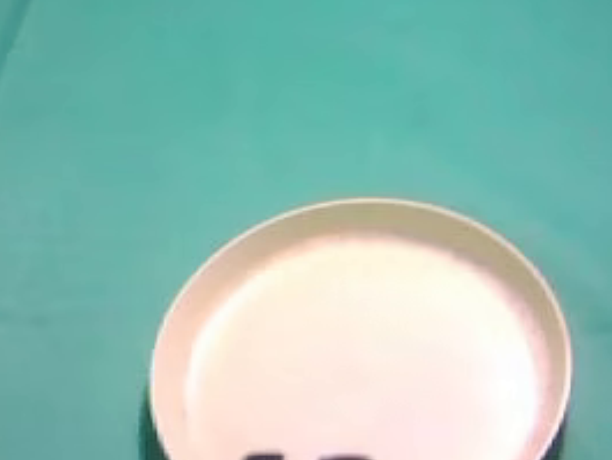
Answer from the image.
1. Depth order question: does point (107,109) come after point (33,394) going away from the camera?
Yes
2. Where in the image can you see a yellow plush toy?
I'd need a view that shows the yellow plush toy, and this one doesn't.
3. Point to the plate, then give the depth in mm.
(375,343), 523 mm
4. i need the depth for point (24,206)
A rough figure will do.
621 mm
